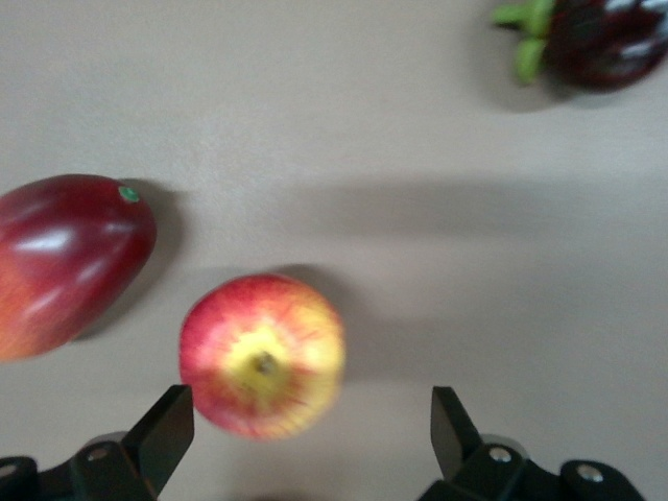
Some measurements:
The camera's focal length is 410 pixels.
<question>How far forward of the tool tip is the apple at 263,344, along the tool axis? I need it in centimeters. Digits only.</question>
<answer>0.5</answer>
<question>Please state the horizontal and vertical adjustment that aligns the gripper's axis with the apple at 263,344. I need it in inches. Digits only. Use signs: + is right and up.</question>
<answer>-0.8, 1.0</answer>
